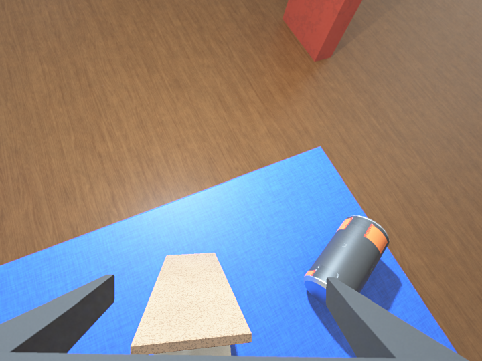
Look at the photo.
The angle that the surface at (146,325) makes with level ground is 68°.
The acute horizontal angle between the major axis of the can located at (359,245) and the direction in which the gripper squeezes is 49°.
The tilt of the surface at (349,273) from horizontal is 1°.
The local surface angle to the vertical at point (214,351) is 90°.
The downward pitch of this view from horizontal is 63°.
